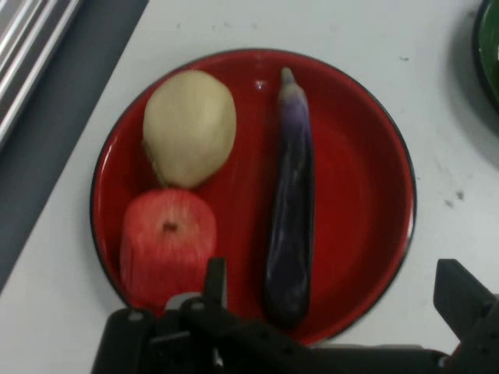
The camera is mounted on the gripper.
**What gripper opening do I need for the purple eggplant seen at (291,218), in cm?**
~2.9 centimeters

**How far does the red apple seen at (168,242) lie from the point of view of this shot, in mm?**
~310 millimeters

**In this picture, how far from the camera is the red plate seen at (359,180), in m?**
~0.375 meters

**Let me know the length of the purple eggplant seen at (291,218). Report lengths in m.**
~0.190 meters

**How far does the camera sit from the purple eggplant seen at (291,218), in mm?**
~347 millimeters

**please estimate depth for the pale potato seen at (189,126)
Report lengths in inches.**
~13.6 inches

